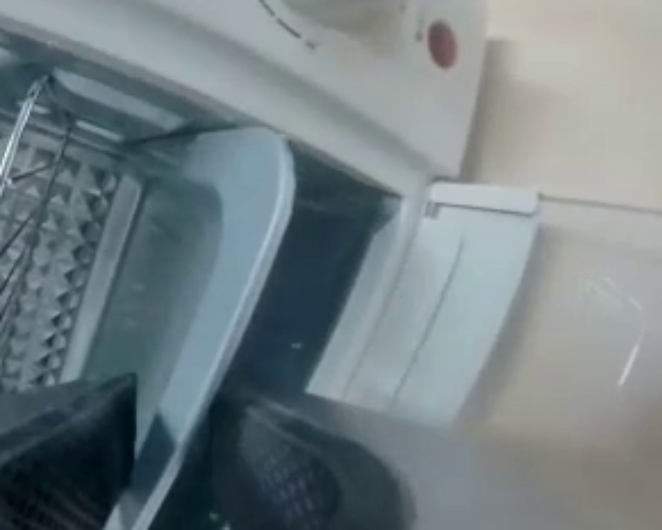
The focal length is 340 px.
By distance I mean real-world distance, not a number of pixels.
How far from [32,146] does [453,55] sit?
0.953 feet

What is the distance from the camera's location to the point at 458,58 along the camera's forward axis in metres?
0.100

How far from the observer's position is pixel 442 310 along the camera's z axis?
105mm

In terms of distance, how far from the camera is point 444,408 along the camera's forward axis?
0.098 m

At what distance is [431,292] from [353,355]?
0.104 ft

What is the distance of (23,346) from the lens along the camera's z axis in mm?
233

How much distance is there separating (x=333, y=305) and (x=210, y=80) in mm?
89

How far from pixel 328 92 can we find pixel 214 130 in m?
0.042

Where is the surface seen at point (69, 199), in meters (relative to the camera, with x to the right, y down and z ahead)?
(-0.215, -0.053, 0.226)

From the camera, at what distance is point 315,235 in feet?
0.457

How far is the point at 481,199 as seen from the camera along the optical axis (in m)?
0.103

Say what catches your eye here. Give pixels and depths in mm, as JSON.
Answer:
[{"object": "rack", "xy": [14, 219], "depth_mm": 199}]

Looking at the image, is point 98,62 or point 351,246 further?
point 351,246

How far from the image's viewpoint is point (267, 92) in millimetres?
69

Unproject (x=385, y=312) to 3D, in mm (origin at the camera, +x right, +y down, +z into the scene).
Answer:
(17, 15, 116)

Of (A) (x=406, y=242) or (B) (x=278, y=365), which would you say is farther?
(B) (x=278, y=365)

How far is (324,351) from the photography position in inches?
4.97

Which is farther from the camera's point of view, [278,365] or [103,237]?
[103,237]
